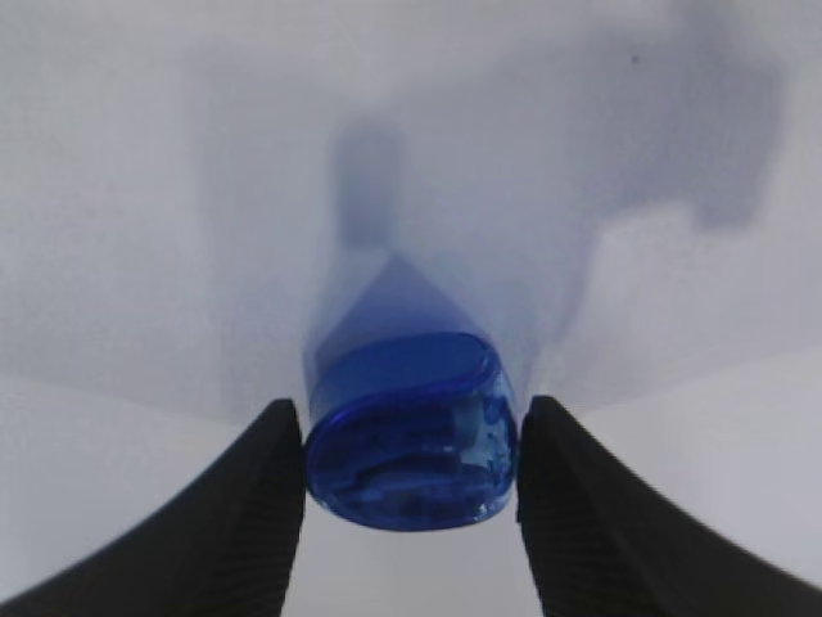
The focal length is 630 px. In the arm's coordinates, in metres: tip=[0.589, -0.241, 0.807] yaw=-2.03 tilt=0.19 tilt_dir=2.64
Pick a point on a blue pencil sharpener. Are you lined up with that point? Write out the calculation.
Blue pencil sharpener: pixel (412, 444)
Spot straight below the gripper: (407, 415)
Gap right in the picture ≈ 0.000 m
Gap up in the picture ≈ 0.004 m
Picture right, in the arm's axes = (cos(yaw), sin(yaw)) = (cos(-2.03), sin(-2.03)) = (-0.443, -0.896)
Picture up, in the arm's axes = (-sin(yaw), cos(yaw)) = (0.896, -0.443)
Move = gap right · picture right + gap up · picture up = 0.000 · (-0.443, -0.896) + 0.004 · (0.896, -0.443) = (0.004, -0.002) m
Goal = tip + move = (0.589, -0.241) + (0.004, -0.002) = (0.593, -0.243) m
Length of the move = √(0.004² + (-0.002)²) = 0.004 m
Lined up (within 0.02 m)? 0.004 < 0.02, so yes
